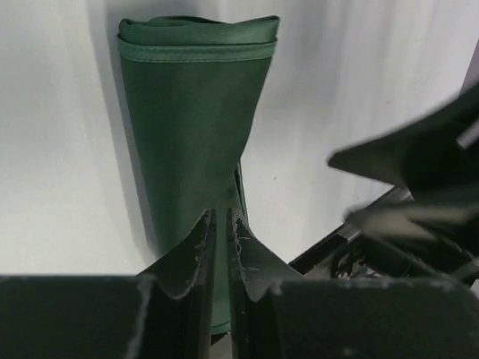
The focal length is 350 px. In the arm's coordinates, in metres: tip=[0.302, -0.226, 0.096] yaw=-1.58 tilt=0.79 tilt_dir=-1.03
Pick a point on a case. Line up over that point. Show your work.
Case: at (195, 118)
Spot straight below the gripper: (126, 152)
Offset right in the image: about 0.024 m
Offset up in the image: about 0.026 m
Image right, in the arm's axes = (cos(yaw), sin(yaw)) = (cos(-1.58), sin(-1.58)) = (-0.009, -1.000)
Image up, in the arm's axes = (-sin(yaw), cos(yaw)) = (1.000, -0.009)
Move = offset right * image right + offset up * image up = 0.024 * (-0.009, -1.000) + 0.026 * (1.000, -0.009) = (0.026, -0.024) m
New position = tip + move = (0.302, -0.226) + (0.026, -0.024) = (0.328, -0.250) m
Distance to move = sqrt(0.026^2 + (-0.024)^2) = 0.035 m
Lined up before moving (within 0.02 m)? 0.035 >= 0.02, so no
